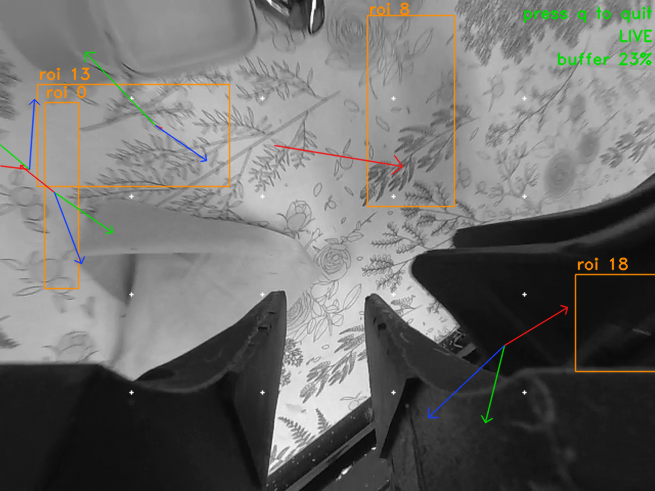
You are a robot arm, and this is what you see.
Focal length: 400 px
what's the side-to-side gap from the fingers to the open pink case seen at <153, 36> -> From here, 84 millimetres to the left.
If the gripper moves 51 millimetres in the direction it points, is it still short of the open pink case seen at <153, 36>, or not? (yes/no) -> yes
